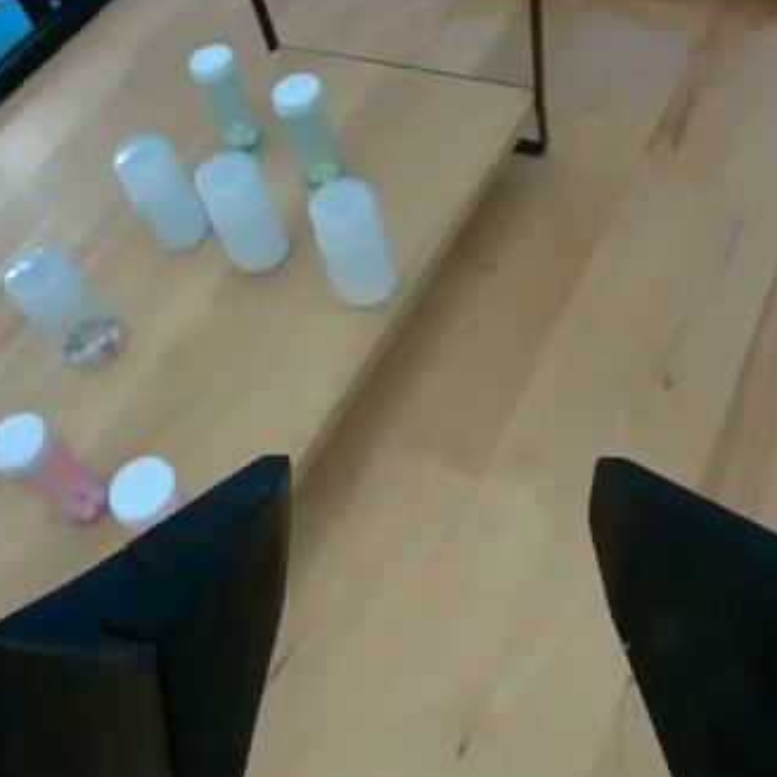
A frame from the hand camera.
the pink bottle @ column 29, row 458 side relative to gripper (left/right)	Left.
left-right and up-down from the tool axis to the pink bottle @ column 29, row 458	6 in left / 3 in down.
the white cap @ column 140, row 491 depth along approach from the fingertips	6 in.
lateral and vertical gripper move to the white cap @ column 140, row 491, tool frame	4 in left / 3 in down.
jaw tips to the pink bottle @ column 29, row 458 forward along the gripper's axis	7 in.
